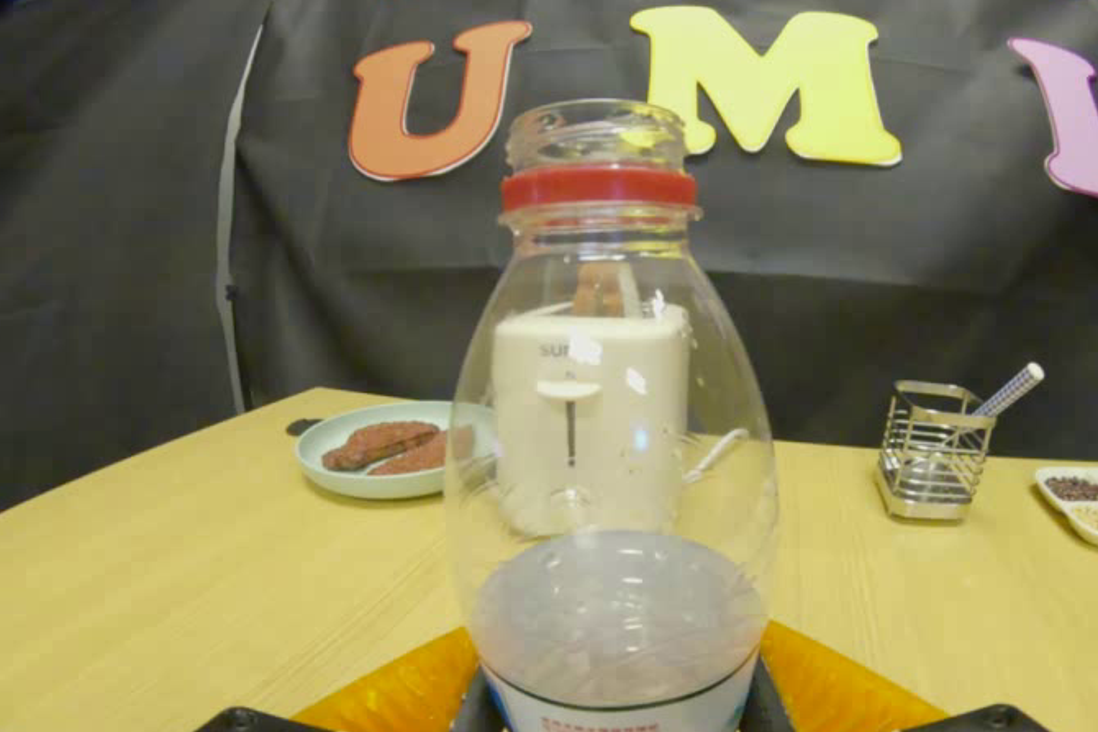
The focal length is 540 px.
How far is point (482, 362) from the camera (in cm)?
9.2
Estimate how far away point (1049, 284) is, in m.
0.492
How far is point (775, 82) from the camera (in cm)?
53.0
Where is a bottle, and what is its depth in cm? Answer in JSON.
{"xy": [613, 470], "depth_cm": 8.5}
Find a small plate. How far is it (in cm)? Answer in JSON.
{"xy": [330, 434], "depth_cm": 47.7}
